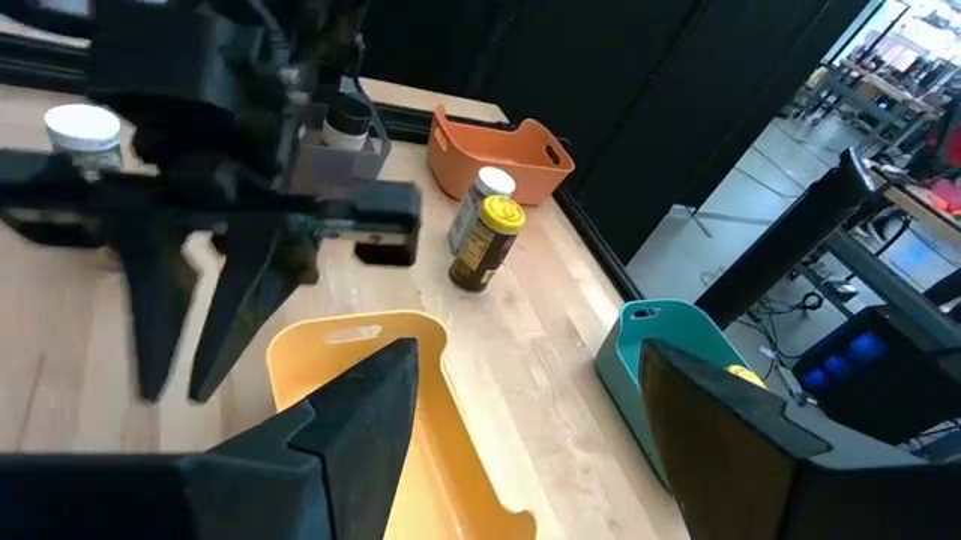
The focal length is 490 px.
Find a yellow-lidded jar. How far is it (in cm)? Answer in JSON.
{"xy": [496, 230], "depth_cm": 50.1}
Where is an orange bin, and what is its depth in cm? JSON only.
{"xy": [518, 143], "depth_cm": 79.3}
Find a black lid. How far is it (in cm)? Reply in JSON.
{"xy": [349, 114], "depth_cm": 51.0}
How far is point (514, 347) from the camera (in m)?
0.527
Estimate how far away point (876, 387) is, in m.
2.037
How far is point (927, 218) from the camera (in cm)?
210.2
